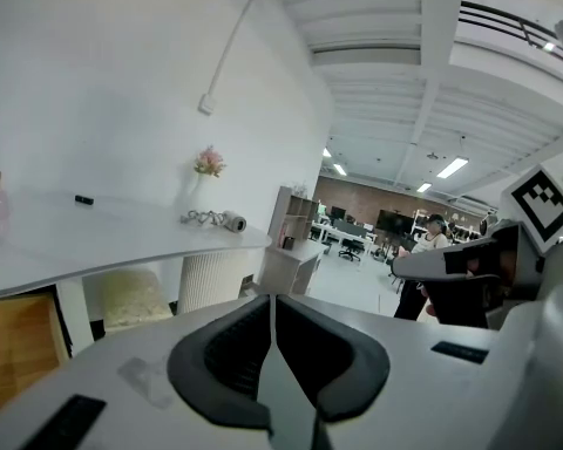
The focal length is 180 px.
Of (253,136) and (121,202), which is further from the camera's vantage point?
(253,136)

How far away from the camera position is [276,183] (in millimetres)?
1626

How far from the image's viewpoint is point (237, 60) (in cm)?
81.3

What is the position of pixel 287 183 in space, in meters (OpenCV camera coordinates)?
(0.070, -0.435, 1.819)

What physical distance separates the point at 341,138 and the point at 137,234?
408.3 cm

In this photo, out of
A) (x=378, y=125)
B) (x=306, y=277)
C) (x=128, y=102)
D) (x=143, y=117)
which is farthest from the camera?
(x=378, y=125)

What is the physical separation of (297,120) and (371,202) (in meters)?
3.912

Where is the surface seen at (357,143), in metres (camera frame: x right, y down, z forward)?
(1.692, -1.766, 3.542)

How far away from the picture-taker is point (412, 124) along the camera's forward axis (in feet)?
7.184

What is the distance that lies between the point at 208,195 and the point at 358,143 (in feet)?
12.031

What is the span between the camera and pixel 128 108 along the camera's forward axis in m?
0.490

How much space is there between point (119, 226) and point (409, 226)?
19.643ft

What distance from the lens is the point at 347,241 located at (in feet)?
15.242

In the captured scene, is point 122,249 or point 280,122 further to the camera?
point 280,122

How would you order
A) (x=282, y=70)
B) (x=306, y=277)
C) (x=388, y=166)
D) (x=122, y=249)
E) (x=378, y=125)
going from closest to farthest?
(x=122, y=249) < (x=282, y=70) < (x=306, y=277) < (x=378, y=125) < (x=388, y=166)

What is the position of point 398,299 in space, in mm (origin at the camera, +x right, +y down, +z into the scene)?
(2080, 1347, 2801)

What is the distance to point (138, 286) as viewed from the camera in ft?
2.004

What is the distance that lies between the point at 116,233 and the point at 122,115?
1.781ft

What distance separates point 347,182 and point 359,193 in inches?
18.39

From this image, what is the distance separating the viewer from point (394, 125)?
2421 millimetres

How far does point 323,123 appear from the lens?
2.139 meters

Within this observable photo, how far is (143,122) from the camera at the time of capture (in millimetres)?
569

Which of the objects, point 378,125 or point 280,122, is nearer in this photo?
point 280,122
